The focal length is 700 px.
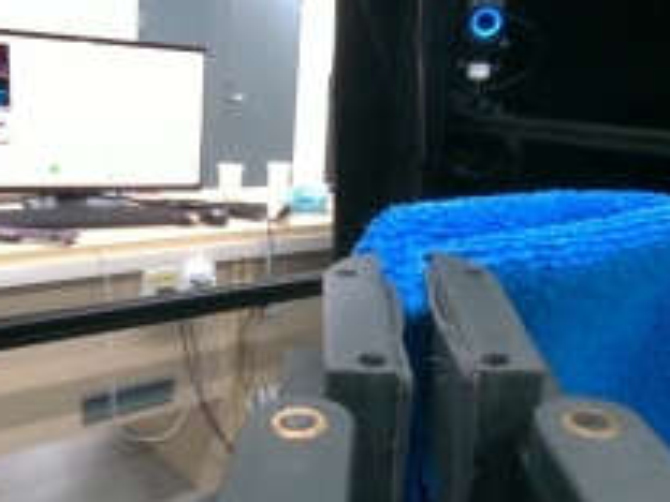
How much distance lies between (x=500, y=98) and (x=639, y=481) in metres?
1.410

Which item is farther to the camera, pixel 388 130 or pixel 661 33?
pixel 388 130

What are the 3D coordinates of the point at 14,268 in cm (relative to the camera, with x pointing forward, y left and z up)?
(125.0, 57.5, -3.2)

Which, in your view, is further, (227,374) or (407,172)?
(227,374)

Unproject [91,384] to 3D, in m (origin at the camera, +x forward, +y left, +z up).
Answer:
(1.454, 0.510, -0.281)

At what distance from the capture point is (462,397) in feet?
0.264

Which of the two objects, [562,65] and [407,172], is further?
[407,172]

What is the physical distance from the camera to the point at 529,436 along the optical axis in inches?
2.91

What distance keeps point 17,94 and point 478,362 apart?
5.521ft

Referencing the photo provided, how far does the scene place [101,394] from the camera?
1474 mm

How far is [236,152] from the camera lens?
4.925 metres

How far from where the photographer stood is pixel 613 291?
15.7 cm

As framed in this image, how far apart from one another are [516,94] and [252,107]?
12.301 ft

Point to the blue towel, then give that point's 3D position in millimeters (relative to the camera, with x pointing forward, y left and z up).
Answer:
(597, 323), at (158, -59, -16)

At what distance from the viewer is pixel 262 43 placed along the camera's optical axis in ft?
16.040

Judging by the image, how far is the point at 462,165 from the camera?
147.0 cm

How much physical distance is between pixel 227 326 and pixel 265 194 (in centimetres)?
53.6

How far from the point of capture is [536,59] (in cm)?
133.9
